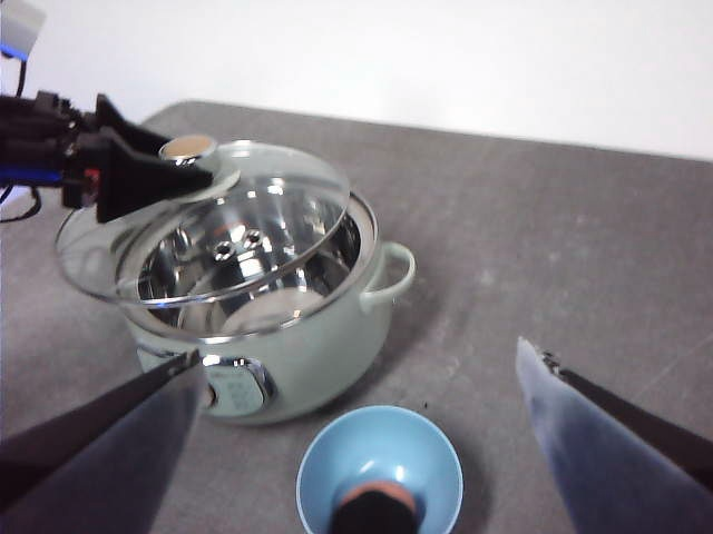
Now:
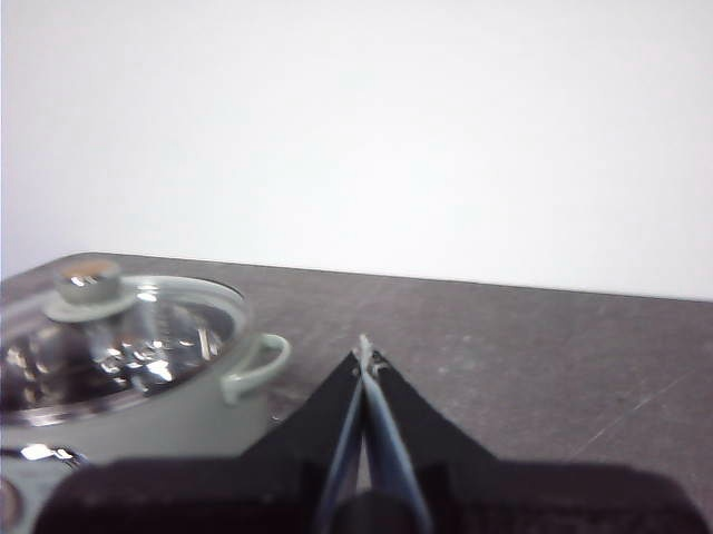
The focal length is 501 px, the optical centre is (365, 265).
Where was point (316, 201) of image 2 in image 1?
[421, 52]
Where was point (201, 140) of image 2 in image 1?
out of view
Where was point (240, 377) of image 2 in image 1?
[374, 293]
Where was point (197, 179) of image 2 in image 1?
[292, 26]
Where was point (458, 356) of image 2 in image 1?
[570, 241]
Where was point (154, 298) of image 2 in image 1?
[280, 195]
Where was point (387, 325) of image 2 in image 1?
[495, 201]
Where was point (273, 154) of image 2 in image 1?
out of view
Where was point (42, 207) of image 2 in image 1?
[140, 56]
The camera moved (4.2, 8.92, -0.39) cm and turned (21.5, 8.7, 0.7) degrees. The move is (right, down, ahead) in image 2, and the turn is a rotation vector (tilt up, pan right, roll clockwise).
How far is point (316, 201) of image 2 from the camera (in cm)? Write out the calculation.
In image 1: (421, 52)
Lens distortion: small
Without the rotation = (421, 52) rotated by (-21.5, -8.7, -0.7) degrees = (341, 252)
Shift in y = 252 - 201 = 51 px
Pixels from centre = 252 - 265 = -13 px
Depth = (focal length * move down - pixels from centre * move ahead) / shift = (501 * 8.92 - (-13) * (-0.39)) / 51 = (4468.92 - 5.07) / 51 = 4463.85 / 51 = 87.5 cm
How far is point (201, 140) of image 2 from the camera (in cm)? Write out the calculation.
In image 1: out of view, so can't triangulate
Depth: about 88.1 cm
